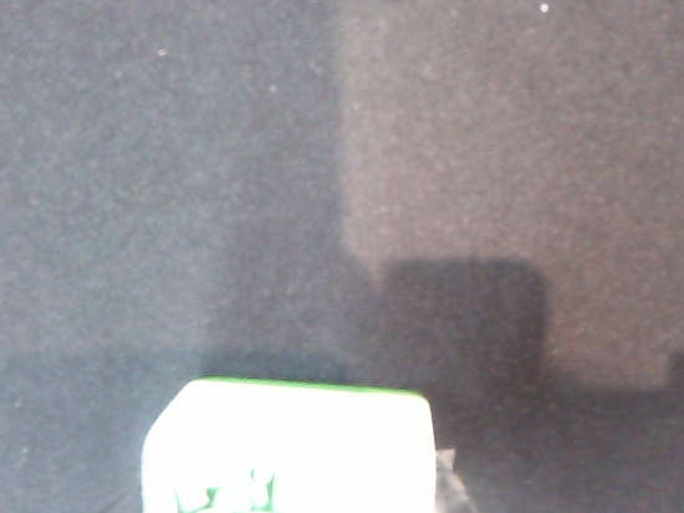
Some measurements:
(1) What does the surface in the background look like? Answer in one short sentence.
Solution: It is a dark, speckled surface with shadows across it.
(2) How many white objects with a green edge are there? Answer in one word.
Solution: One
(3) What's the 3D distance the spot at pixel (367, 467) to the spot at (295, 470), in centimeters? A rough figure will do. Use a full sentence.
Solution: The vector from the spot at pixel (367, 467) to the spot at (295, 470) has a length of 1 cm.
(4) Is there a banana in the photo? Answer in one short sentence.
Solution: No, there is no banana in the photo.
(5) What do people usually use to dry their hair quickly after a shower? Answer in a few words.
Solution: A hair dryer
